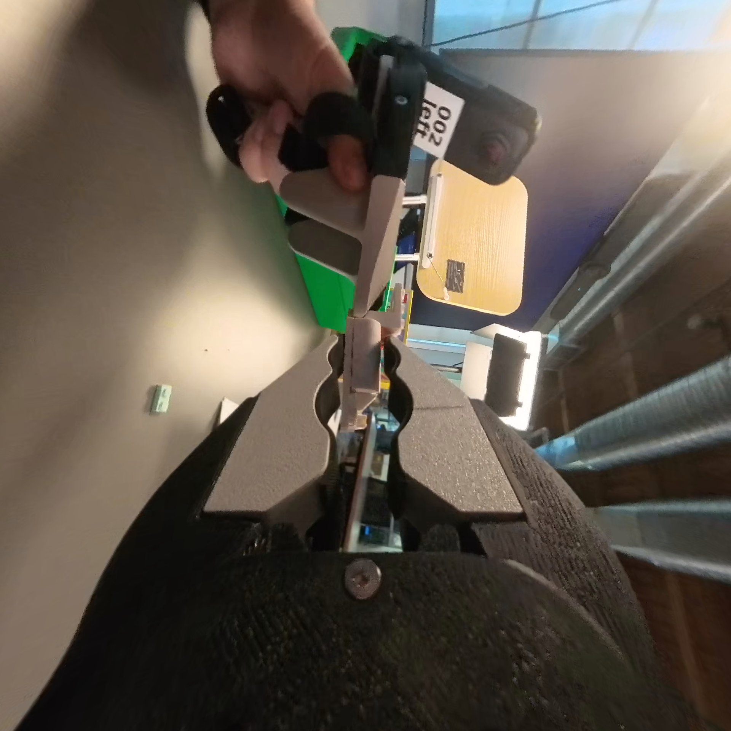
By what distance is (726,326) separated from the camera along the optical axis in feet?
7.797

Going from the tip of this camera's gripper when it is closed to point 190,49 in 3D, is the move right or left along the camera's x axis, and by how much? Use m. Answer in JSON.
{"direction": "left", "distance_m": 0.102}

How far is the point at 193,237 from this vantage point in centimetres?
20.0

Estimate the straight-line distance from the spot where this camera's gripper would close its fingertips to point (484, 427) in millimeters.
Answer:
82

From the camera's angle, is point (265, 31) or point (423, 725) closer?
point (423, 725)

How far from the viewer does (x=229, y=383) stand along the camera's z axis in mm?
262

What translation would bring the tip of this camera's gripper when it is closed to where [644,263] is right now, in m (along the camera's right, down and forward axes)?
(2.306, -0.828, 2.382)

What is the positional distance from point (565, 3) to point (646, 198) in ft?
5.333

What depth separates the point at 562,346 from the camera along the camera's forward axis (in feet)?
11.829

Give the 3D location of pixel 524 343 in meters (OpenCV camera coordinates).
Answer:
(0.331, -0.046, 0.636)

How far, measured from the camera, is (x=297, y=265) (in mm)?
378

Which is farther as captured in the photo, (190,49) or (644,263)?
(644,263)

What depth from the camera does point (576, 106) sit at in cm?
118.0

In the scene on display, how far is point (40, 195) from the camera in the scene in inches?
4.63

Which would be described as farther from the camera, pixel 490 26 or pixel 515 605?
pixel 490 26

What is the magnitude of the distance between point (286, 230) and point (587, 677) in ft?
1.213

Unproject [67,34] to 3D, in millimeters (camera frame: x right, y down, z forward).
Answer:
(-117, -130, 121)

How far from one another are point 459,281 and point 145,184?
1.898ft

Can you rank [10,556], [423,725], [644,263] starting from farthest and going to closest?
[644,263]
[10,556]
[423,725]

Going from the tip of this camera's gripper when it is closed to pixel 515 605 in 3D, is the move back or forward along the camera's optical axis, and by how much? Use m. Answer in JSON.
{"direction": "back", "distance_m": 0.106}

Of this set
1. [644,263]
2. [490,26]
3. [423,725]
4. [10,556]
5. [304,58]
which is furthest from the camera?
[644,263]

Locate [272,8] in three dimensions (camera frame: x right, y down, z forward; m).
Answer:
(-0.047, -0.182, 0.156)

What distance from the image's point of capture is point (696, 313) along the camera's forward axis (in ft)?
8.318

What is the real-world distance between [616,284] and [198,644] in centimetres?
370.6

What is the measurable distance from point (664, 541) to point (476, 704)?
3.153 m

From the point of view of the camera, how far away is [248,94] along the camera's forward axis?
18.0 cm

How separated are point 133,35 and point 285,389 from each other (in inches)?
7.53
